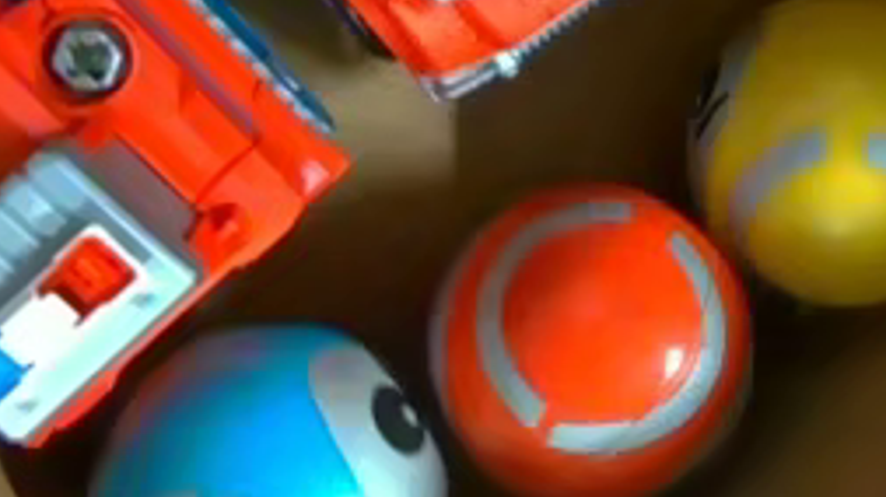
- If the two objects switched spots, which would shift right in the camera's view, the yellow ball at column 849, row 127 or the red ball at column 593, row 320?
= the red ball
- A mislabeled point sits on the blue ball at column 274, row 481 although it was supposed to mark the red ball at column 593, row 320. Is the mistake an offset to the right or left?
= left
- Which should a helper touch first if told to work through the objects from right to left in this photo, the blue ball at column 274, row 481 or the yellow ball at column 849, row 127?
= the yellow ball
